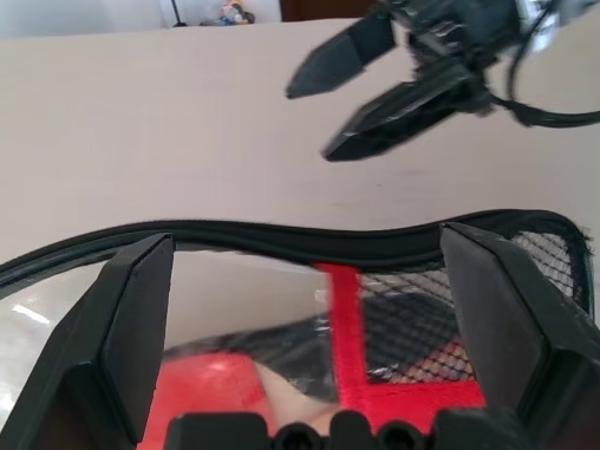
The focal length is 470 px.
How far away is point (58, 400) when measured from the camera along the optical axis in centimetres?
6.9

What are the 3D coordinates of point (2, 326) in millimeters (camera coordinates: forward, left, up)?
(323, 215, -74)

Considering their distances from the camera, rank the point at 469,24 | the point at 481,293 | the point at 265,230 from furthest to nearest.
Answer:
the point at 469,24 → the point at 265,230 → the point at 481,293

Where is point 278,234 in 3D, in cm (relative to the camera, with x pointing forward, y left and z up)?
(16.3, 0.8, -0.3)

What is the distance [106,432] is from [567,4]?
0.296 metres

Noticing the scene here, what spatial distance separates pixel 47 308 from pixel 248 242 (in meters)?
0.247

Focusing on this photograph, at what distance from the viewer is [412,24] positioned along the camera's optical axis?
0.256 m

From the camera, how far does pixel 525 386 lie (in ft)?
0.266

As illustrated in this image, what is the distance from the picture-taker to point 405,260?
168mm

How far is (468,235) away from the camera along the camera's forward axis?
11.2 centimetres

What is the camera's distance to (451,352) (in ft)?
0.888

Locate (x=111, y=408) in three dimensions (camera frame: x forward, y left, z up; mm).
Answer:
(80, 33, -32)

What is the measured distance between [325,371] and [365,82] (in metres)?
0.403

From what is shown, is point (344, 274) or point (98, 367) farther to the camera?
point (344, 274)

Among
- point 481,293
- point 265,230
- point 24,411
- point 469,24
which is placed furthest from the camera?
point 469,24

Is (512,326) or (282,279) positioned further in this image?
(282,279)

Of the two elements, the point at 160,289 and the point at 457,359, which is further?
the point at 457,359

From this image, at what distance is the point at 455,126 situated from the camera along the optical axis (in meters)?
0.474

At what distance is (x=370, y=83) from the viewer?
570 mm

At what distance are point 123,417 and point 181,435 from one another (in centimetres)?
2.6

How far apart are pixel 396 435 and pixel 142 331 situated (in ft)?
0.183

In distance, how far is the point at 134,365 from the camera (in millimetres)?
89
